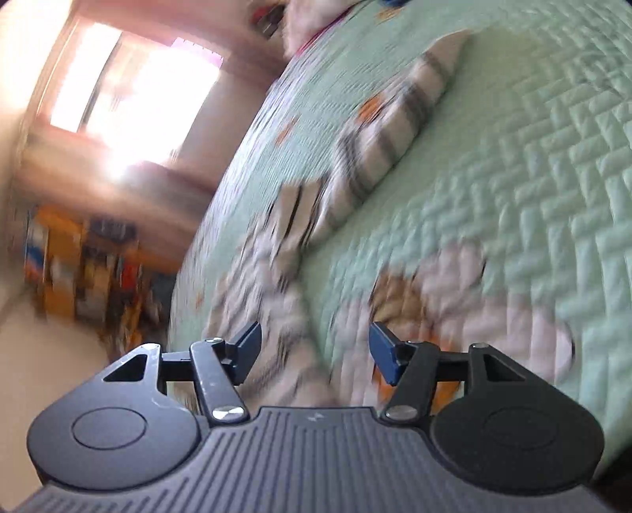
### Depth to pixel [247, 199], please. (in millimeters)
The camera is 872 mm from pixel [247, 199].

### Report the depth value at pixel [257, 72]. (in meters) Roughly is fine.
Roughly 2.11 m from the viewpoint.

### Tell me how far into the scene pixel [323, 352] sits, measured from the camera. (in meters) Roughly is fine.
Roughly 0.29 m.

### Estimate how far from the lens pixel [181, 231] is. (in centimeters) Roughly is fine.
Around 243 cm.

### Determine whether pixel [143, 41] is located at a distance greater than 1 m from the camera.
yes

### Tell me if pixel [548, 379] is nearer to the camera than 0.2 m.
yes

